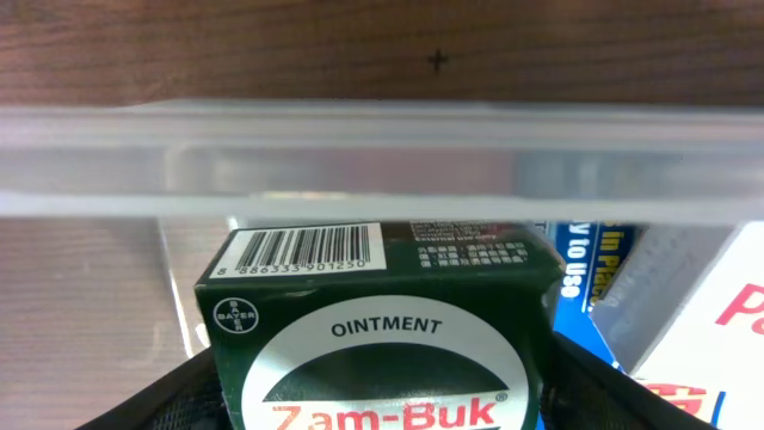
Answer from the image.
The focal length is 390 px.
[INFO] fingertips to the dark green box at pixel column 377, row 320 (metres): 0.031
